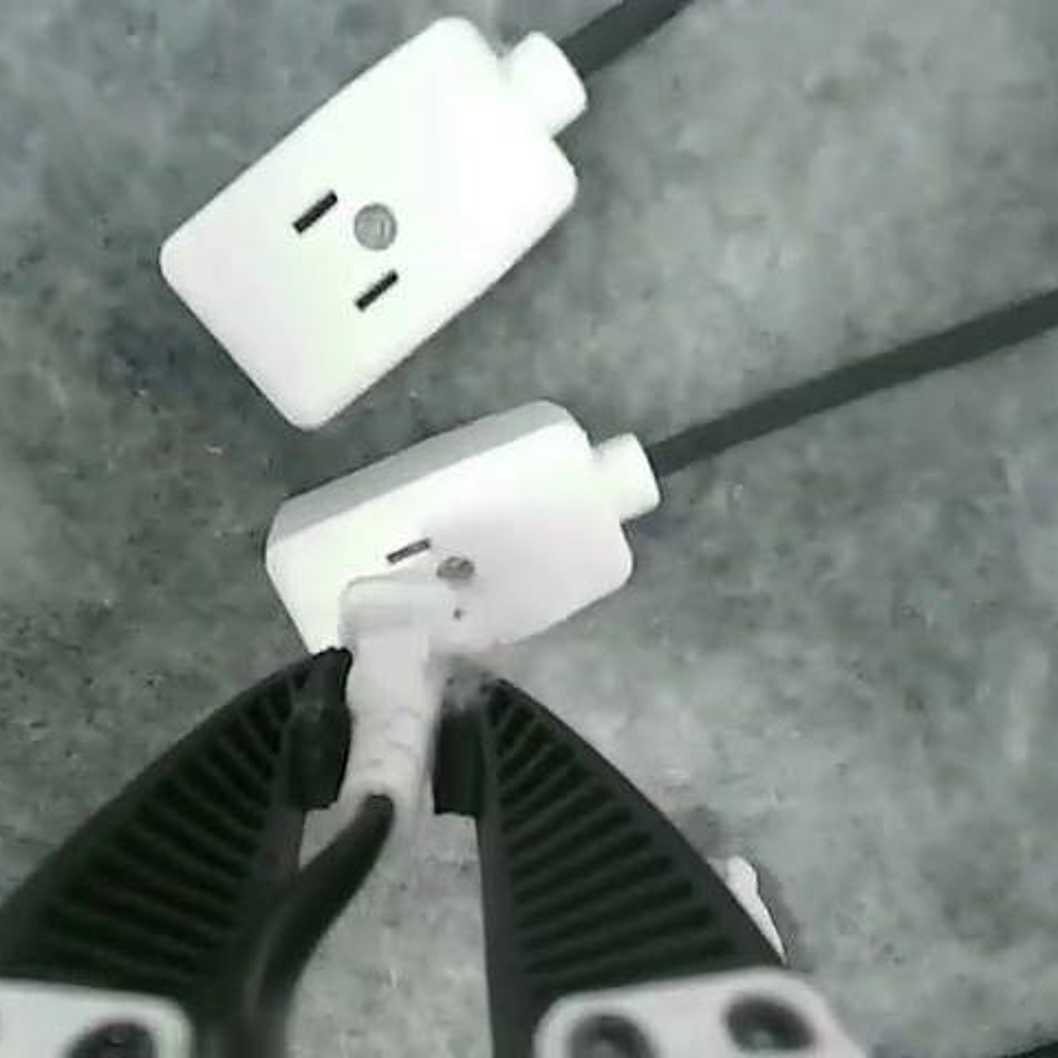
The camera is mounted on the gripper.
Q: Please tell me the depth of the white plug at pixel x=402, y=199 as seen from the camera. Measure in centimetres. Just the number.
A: 12.6
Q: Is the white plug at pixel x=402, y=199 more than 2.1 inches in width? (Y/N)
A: N
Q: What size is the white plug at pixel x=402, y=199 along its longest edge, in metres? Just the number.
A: 0.057
